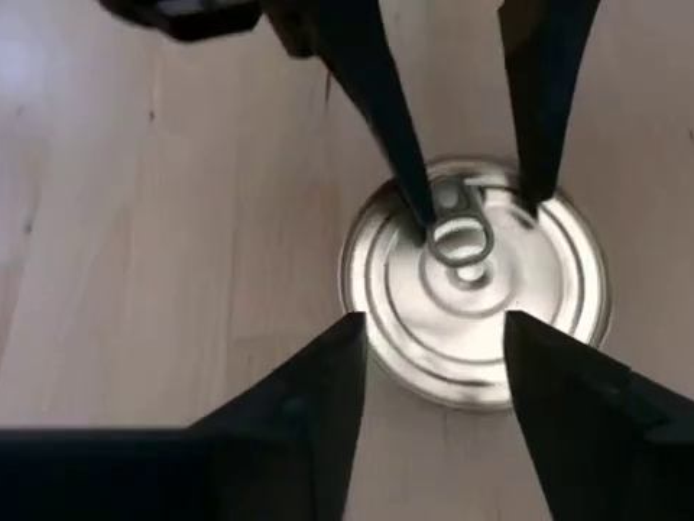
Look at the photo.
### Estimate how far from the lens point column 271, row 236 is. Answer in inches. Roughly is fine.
8 inches

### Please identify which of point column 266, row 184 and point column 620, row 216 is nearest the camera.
point column 620, row 216

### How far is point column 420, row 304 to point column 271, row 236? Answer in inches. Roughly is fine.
3 inches

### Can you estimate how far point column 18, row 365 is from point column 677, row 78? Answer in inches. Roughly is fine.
12 inches

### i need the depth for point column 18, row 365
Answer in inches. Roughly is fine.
8 inches

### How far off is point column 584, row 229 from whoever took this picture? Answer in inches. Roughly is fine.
7 inches

